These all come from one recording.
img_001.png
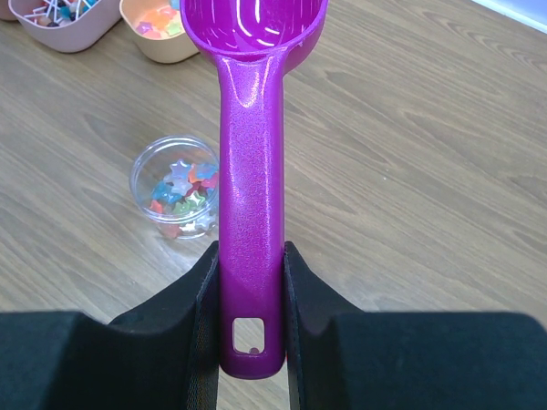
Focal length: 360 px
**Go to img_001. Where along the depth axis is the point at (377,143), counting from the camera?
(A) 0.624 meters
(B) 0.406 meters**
(B)

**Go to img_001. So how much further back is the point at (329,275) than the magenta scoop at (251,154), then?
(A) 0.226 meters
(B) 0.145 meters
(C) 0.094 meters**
(A)

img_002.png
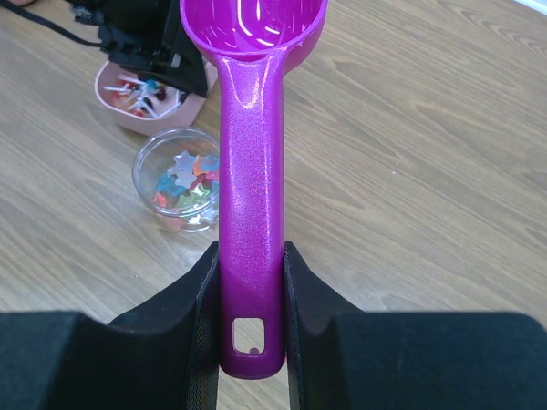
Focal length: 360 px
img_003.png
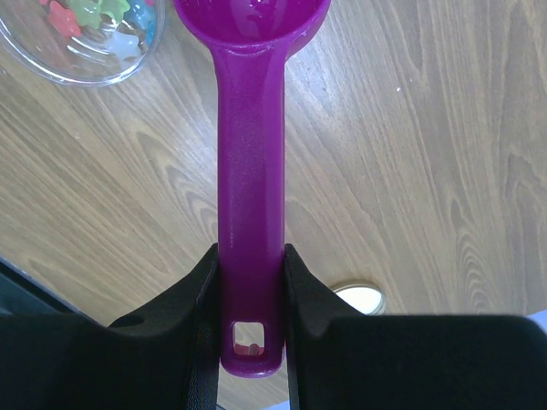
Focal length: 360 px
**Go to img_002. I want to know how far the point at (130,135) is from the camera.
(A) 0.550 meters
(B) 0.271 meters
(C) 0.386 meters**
(C)

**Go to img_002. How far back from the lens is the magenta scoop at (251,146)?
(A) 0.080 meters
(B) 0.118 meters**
(B)

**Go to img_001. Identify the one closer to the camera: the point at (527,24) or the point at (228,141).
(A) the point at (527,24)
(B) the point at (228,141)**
(B)

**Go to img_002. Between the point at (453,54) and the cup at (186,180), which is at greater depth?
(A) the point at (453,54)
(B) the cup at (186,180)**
(A)

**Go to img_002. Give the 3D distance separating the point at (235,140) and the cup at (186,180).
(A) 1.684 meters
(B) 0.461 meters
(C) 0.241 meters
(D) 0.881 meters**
(C)

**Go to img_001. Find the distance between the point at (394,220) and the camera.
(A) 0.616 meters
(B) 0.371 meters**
(B)

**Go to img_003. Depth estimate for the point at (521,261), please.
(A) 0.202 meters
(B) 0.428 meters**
(B)

